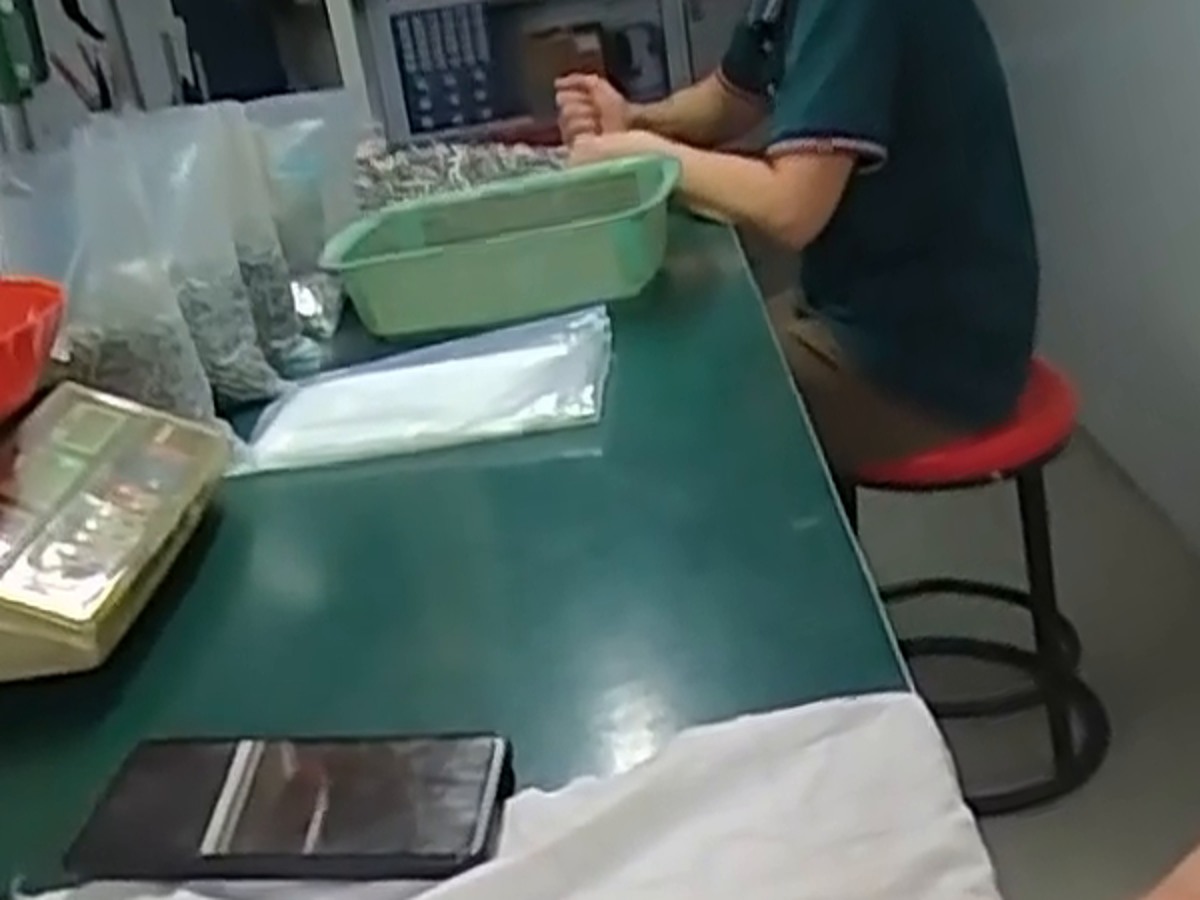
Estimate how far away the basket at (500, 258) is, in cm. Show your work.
Edges: (320, 258), (674, 192)
Actual size parallel to the image plane ~ 29.9 cm
Apparent size = sqrt((674 - 320)**2 + (258 - 192)**2) = 360 px
Focal length ~ 1360 px
Depth = focal length * actual size / apparent size = 1360 * 29.9 / 360 = 113.0 cm
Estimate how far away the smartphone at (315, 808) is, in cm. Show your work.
Edges: (93, 808), (504, 805)
Actual size parallel to the image plane ~ 16.0 cm
Apparent size = sqrt((504 - 93)**2 + (808 - 805)**2) = 411 px
Depth = focal length * actual size / apparent size = 1360 * 16.0 / 411 = 52.9 cm
